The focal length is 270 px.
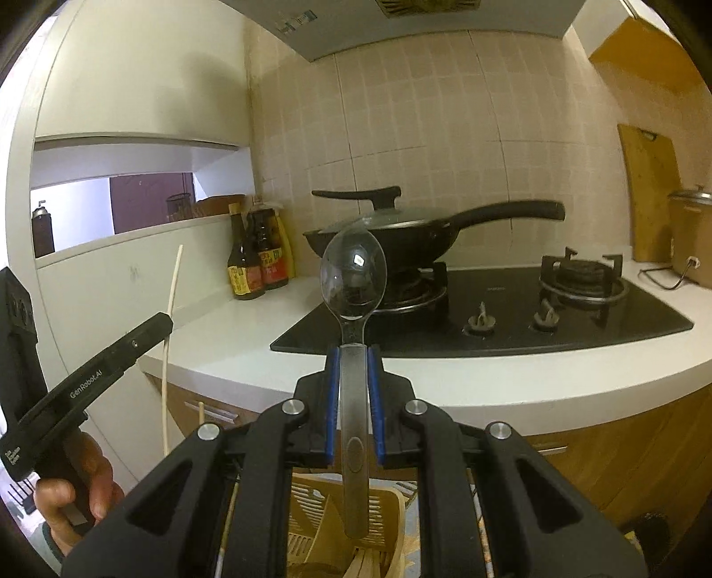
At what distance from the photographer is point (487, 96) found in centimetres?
58.5

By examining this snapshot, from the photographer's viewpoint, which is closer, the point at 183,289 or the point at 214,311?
the point at 183,289

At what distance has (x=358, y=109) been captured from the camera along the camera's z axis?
2.373 ft

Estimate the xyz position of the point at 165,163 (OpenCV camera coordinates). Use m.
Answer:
(-0.668, -0.443, 0.718)

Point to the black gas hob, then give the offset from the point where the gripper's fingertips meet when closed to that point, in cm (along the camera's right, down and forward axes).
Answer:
[490, 320], offset (18.8, 0.8, 21.7)

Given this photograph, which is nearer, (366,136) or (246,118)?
(366,136)

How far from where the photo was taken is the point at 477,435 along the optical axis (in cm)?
6.4

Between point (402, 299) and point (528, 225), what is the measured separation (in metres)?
0.496

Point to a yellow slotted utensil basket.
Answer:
(312, 516)

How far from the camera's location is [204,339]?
488mm

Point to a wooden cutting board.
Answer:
(650,191)

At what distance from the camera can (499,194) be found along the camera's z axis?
675mm

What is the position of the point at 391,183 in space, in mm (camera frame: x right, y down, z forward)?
(111, -314, 769)

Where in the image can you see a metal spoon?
(354, 276)

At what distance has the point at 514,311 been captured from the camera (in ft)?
1.286

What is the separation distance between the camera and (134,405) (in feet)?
1.382

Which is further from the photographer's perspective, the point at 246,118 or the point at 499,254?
the point at 246,118

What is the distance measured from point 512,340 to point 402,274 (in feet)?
0.915

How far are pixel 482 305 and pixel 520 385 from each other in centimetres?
14.0

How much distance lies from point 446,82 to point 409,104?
0.466 ft

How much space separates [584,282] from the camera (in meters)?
0.394
